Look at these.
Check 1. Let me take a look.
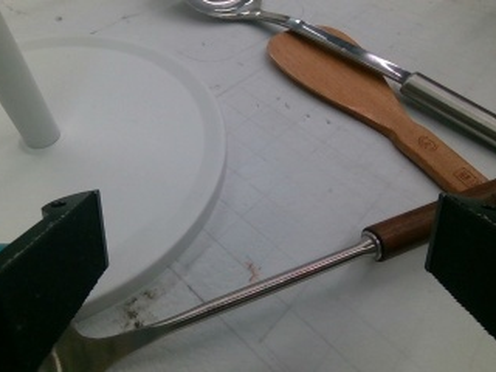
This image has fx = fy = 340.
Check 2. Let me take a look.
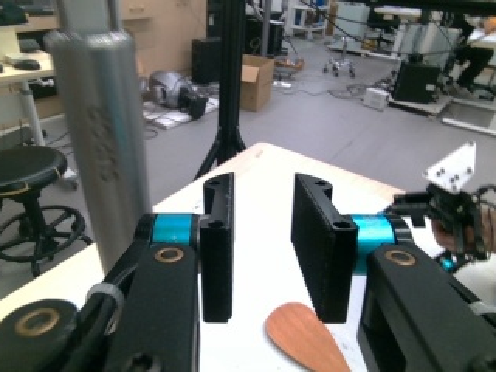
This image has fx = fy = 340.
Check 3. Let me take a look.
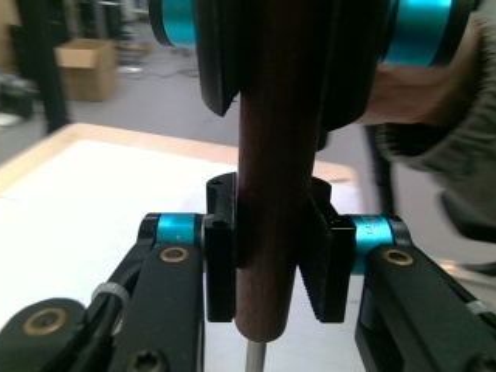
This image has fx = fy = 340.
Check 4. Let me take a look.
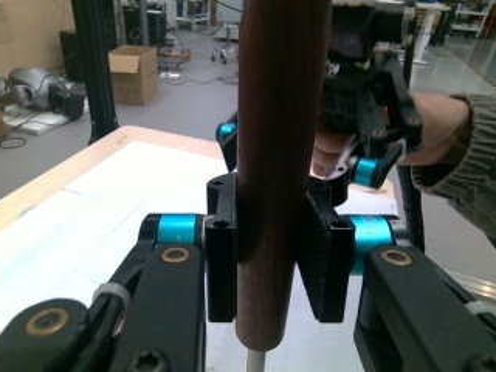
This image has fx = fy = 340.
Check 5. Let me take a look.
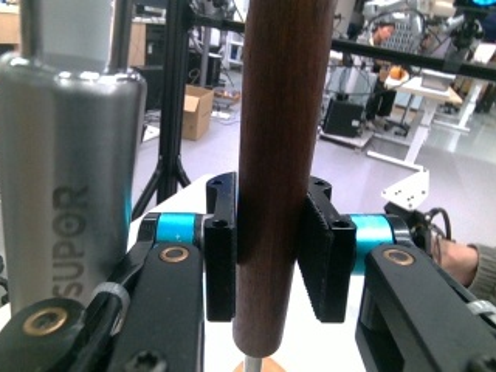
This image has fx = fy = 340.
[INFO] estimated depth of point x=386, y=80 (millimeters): 3138
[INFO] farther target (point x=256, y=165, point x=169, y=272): point x=256, y=165
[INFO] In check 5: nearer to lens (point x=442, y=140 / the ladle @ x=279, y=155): ladle @ x=279, y=155
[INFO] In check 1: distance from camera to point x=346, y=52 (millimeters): 260
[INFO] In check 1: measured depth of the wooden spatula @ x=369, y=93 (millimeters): 244
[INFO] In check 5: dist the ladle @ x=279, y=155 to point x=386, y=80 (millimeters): 3444
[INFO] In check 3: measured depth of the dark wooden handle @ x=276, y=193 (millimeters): 86
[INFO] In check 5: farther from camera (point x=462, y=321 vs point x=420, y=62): point x=420, y=62
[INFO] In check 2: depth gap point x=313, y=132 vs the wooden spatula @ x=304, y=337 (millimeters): 2158
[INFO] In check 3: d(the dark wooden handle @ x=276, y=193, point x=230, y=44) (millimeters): 38
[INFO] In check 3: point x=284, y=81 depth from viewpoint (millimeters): 71
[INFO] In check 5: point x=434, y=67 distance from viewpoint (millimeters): 1075
